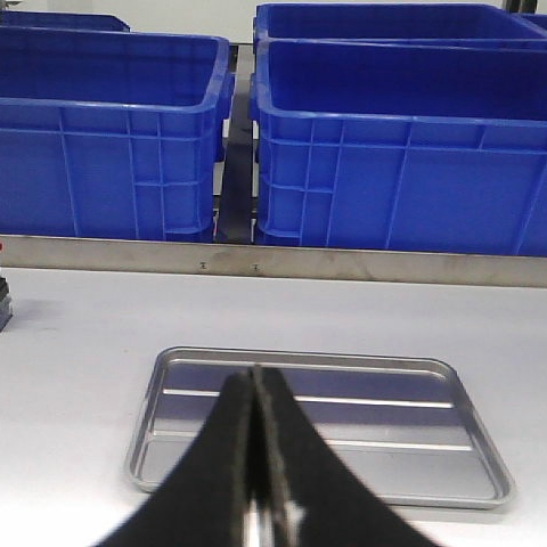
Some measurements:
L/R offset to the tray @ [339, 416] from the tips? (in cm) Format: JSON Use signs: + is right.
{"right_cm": 6.3}
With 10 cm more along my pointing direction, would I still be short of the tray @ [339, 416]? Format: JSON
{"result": true}
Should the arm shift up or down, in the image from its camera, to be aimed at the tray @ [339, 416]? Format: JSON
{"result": "down"}
